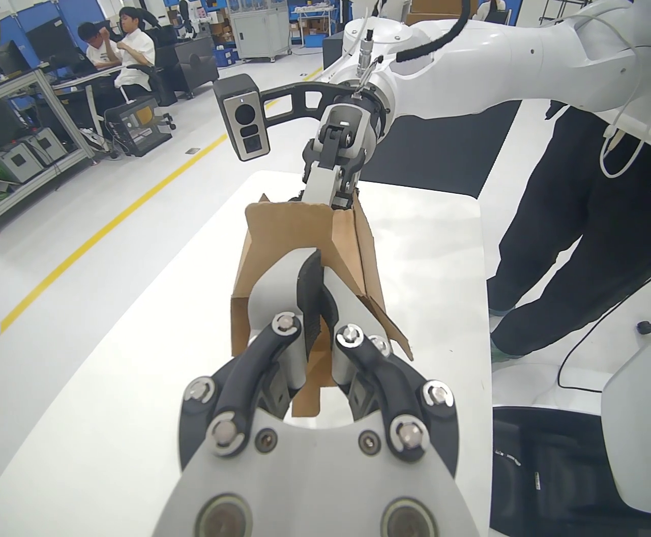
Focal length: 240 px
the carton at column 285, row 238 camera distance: 0.4ft
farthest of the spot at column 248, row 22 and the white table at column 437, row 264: The spot at column 248, row 22
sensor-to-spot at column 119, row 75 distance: 7.3ft
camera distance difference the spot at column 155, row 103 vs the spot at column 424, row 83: 7.2ft
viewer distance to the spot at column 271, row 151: 7.3ft
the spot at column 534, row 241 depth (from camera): 2.3ft
